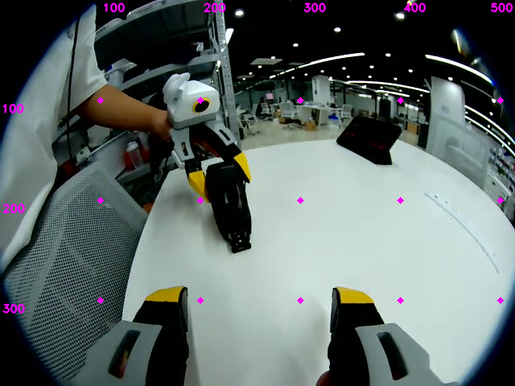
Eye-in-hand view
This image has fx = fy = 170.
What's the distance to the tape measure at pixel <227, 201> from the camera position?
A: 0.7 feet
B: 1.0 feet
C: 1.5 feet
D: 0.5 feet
A
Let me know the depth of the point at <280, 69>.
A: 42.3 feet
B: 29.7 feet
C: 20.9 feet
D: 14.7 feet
D
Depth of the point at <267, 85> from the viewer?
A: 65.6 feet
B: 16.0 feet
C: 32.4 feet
B
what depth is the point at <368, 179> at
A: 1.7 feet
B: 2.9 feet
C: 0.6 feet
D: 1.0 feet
D
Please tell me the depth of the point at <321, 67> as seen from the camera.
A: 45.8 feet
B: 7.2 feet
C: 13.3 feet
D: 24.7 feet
C
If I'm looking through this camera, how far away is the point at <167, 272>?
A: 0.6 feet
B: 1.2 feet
A
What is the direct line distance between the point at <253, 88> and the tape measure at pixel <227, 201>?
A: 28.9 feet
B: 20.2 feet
B
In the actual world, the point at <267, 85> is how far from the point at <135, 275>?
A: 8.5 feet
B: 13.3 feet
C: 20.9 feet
C
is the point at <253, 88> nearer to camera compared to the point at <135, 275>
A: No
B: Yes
A
